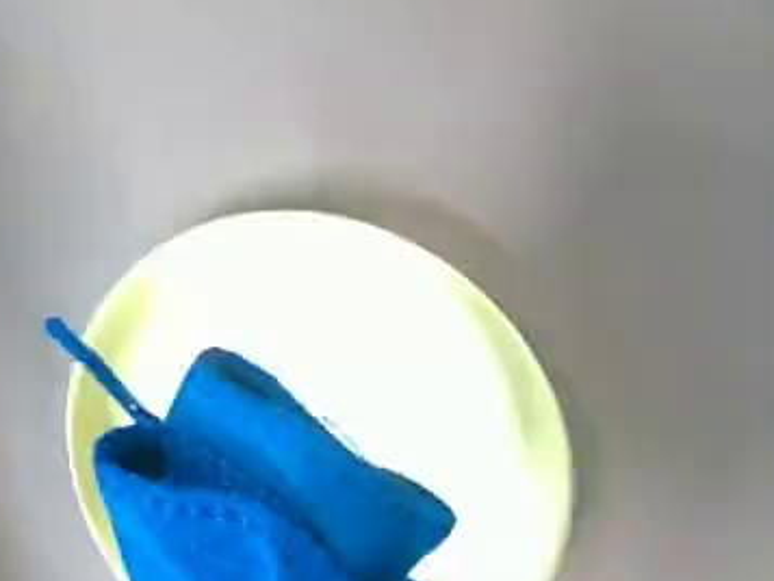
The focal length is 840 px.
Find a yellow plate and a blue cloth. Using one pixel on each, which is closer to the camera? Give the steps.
Yellow plate: at (382, 339), depth ≈ 28.5 cm
Blue cloth: at (267, 540), depth ≈ 12.9 cm
Depths: 12.9 < 28.5
Closer: blue cloth
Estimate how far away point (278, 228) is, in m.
0.282
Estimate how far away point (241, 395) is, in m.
0.142
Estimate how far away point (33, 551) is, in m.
0.354
